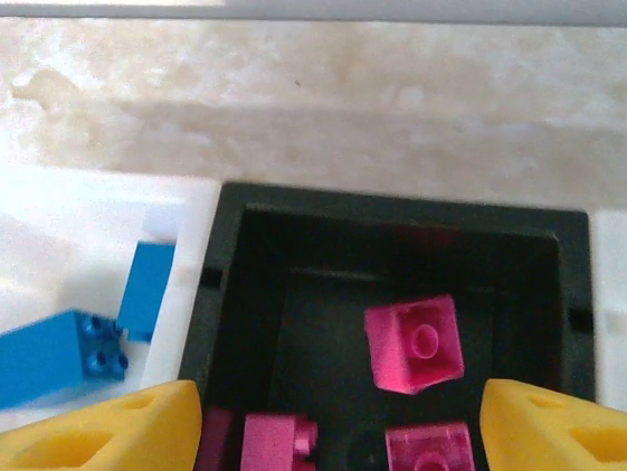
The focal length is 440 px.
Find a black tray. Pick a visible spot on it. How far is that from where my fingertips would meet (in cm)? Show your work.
Where the fingertips would meet: pixel (341, 402), depth ≈ 9.3 cm
Black tray: pixel (395, 204), depth ≈ 14.4 cm
Forward = object depth - fingertip depth = 14.4 - 9.3 = 5.1 cm
Right of the fingertips ≈ 1.8 cm
Down from the fingertips ≈ -4.6 cm
Straight-line distance = √(forward² + right² + down²) = √(5.1² + 1.8² + (-4.6)²) = 7.1 cm
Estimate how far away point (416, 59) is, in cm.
25.5
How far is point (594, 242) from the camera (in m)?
0.134
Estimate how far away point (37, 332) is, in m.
0.186
